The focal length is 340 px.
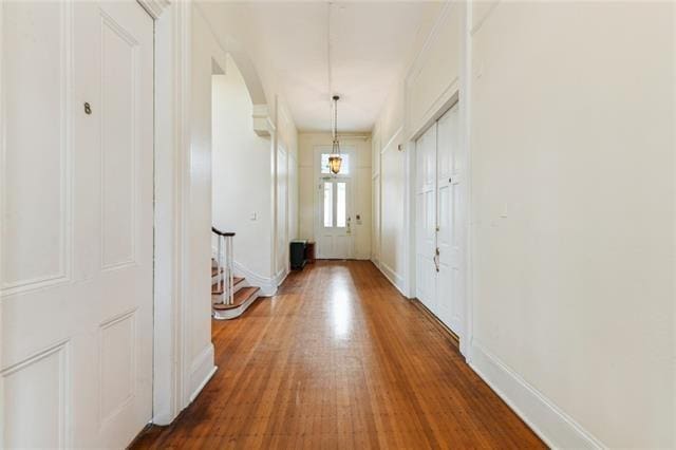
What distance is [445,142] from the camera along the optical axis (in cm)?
369

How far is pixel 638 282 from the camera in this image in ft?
4.17

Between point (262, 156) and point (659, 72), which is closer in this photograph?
point (659, 72)

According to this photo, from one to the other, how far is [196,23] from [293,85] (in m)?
3.99

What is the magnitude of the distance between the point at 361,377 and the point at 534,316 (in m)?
1.27

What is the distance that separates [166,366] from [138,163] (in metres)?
1.12

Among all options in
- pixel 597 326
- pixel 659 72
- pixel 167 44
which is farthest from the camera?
pixel 167 44

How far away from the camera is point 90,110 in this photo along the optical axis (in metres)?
1.40

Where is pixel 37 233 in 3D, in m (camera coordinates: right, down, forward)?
(-1.01, 0.03, 1.16)

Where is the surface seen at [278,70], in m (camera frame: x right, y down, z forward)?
(-0.95, -2.46, 5.44)

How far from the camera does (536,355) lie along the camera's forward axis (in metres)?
1.89

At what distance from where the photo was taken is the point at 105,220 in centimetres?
151

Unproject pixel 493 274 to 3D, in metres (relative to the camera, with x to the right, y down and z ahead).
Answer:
(1.08, 0.34, 2.38)

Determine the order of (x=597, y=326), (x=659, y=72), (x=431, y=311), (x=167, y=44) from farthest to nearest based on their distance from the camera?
(x=431, y=311) → (x=167, y=44) → (x=597, y=326) → (x=659, y=72)

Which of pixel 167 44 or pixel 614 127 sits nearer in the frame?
pixel 614 127

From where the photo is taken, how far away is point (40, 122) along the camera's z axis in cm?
117

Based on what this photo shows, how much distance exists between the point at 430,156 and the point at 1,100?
153 inches

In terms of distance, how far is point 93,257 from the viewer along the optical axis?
1.42 metres

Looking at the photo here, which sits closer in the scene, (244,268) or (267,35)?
(267,35)

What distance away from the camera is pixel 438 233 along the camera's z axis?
12.9 ft

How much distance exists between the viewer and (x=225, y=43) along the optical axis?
9.75 feet

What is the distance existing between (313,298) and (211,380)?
2.72 metres

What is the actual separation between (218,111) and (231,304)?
313cm
